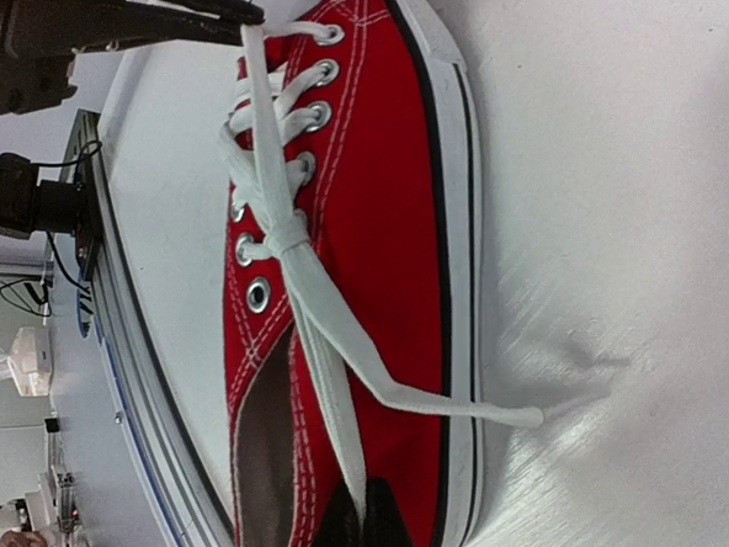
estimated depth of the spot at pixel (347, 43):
11.7 cm
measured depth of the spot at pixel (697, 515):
7.8 cm
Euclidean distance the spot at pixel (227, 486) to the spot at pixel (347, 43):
23.9 cm
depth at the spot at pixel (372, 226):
10.6 cm
